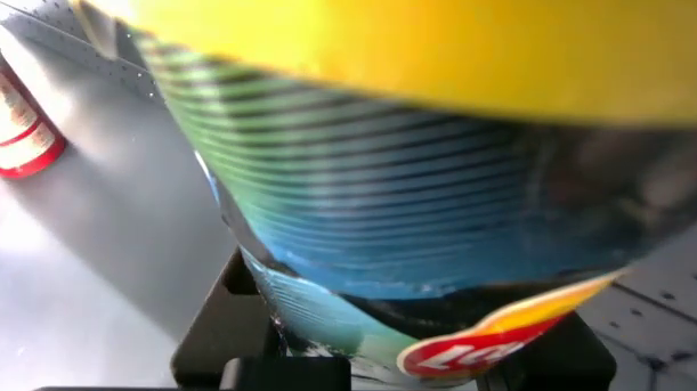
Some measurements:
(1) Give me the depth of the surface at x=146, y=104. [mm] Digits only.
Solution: 466
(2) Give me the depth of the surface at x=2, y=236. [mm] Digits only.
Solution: 349
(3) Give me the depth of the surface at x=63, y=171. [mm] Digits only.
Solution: 402
